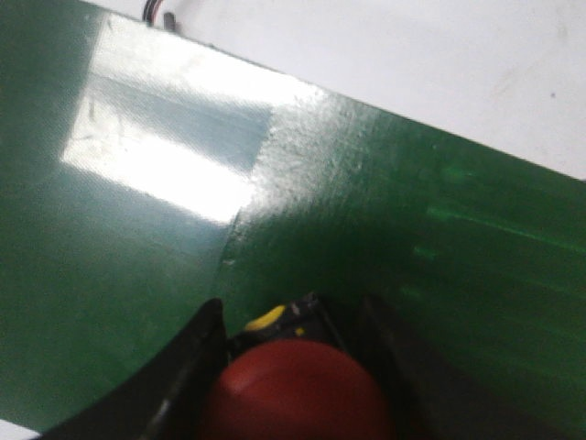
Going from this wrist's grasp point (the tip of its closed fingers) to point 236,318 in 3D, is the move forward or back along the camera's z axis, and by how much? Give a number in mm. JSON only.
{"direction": "forward", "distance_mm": 44}

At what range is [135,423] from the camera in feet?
0.204

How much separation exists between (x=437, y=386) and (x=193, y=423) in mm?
39

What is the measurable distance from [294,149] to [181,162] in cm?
4.1

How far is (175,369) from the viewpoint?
0.079m

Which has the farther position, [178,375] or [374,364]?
[374,364]

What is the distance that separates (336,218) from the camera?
16.2 centimetres

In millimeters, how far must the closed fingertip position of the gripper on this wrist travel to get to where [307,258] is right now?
48

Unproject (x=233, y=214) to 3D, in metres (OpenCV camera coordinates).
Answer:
(-0.021, 0.002, 0.162)

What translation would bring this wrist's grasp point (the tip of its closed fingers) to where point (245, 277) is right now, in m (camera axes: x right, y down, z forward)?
(-0.019, -0.008, 0.045)

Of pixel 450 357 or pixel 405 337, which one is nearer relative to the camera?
pixel 405 337

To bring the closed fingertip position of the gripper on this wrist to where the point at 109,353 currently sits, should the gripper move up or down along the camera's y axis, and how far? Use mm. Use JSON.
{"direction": "down", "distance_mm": 18}

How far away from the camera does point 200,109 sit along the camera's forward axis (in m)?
0.163

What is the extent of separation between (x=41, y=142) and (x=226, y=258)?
3.05 inches

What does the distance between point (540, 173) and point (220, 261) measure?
11.9 centimetres

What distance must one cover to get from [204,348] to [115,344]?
0.082 metres

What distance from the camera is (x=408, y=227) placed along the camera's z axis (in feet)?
0.534

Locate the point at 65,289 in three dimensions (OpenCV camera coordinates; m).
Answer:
(-0.079, 0.028, 0.160)

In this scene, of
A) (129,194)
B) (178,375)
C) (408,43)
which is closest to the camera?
(178,375)

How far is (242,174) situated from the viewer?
0.162 meters

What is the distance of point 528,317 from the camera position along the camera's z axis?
0.162m

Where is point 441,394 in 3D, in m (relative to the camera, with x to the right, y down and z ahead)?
(0.024, 0.029, 0.072)

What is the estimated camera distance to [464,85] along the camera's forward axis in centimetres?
23.8

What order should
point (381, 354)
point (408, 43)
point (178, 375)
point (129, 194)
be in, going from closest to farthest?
point (178, 375), point (381, 354), point (129, 194), point (408, 43)

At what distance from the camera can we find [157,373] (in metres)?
0.077

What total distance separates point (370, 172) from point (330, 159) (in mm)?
15

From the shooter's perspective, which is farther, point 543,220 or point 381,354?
point 543,220
